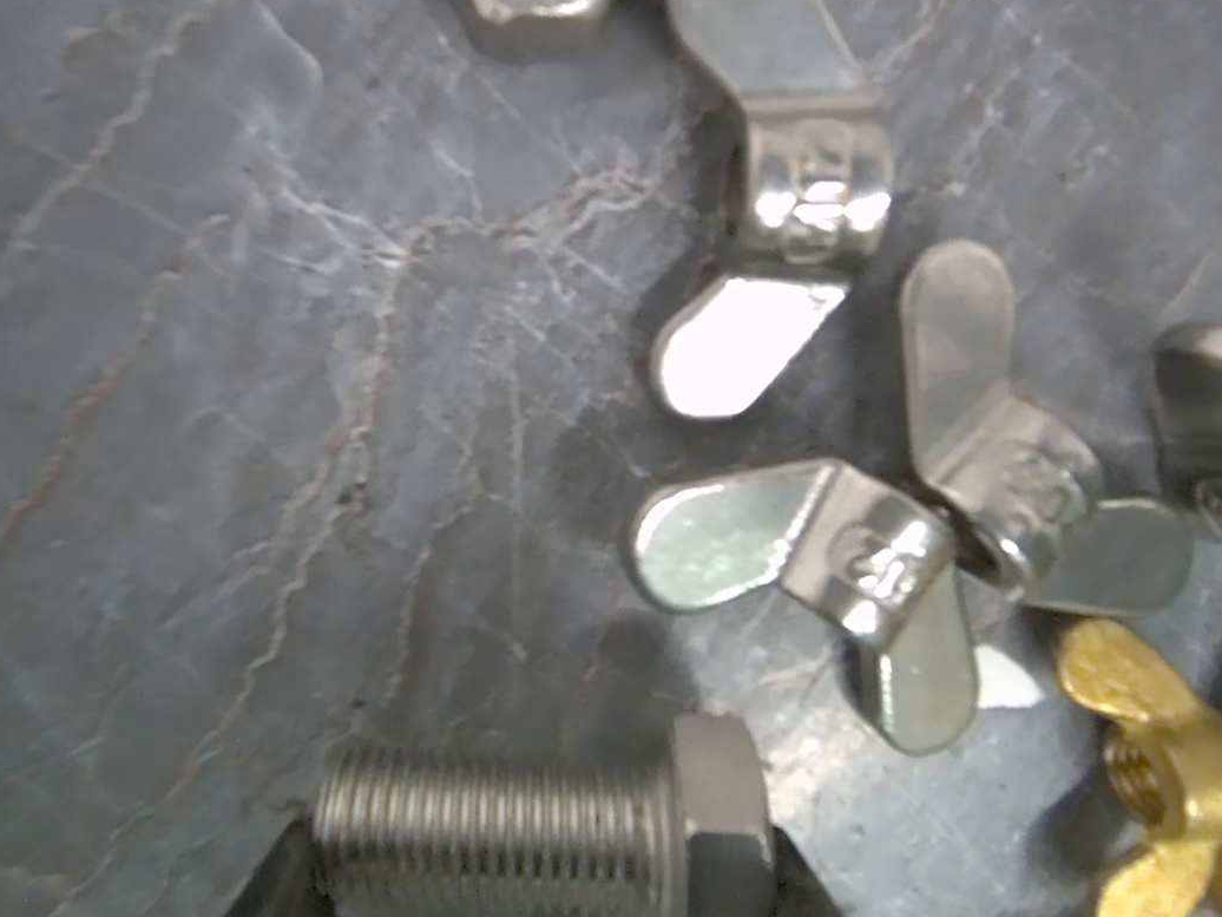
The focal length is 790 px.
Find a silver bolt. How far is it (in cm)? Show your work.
Position in the image: (438, 832)
Edges: (317, 843), (772, 843)
Size in the image = 772 - 317 = 455 px
True size ≈ 4.9 cm
Distance from the camera = focal length × true size / size in the image = 790 × 4.9 / 455 = 8.5 cm
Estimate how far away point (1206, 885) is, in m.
0.102
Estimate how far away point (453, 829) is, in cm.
8.9
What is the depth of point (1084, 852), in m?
0.106
